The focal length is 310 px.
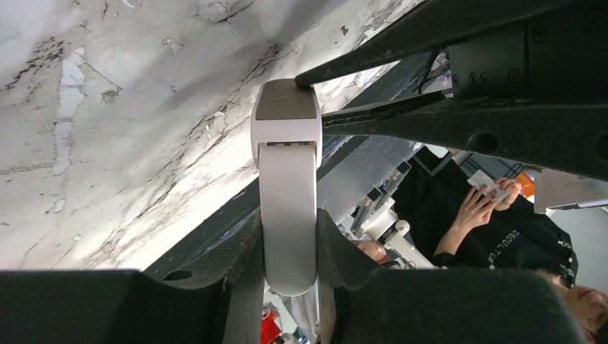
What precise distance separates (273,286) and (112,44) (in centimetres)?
10.5

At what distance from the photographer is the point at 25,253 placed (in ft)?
0.46

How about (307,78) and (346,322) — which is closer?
(346,322)

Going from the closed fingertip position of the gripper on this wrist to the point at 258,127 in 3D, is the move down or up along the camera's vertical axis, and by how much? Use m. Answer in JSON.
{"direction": "up", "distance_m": 0.037}

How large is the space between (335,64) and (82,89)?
9.2cm

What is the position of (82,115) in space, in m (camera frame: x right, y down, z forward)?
(-0.082, -0.022, 0.112)

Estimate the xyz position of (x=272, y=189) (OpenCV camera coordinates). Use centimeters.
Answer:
(-1.3, 0.5, 12.0)

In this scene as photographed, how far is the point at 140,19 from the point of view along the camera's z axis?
0.10 m

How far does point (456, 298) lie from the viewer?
0.106 ft

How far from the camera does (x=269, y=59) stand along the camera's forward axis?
6.40 inches

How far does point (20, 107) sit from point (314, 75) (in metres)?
0.10

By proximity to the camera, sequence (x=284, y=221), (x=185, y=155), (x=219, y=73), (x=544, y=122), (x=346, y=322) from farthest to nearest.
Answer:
(x=185, y=155) > (x=219, y=73) > (x=284, y=221) > (x=544, y=122) > (x=346, y=322)

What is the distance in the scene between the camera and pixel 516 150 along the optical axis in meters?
0.10

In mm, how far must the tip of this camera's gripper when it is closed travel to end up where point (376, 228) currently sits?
962

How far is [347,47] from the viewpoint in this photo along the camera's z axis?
0.21m

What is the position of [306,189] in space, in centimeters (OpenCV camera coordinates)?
(0.0, 0.5, 12.0)

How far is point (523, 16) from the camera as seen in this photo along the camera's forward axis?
0.08 meters

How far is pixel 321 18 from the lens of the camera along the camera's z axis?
0.17 meters

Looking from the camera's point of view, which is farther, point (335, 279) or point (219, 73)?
point (219, 73)

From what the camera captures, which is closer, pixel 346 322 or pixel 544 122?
pixel 346 322

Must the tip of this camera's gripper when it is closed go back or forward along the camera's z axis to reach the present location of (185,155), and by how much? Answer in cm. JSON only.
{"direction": "forward", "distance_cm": 2.2}

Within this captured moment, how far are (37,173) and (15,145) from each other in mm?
16

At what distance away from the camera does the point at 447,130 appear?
0.363ft

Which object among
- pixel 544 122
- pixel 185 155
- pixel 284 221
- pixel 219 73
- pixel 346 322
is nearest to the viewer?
pixel 346 322

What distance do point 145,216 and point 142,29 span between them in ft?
0.39

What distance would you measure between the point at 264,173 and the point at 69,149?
76 millimetres

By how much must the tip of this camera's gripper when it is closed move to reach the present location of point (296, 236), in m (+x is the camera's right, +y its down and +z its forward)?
(0.003, 0.005, -0.026)
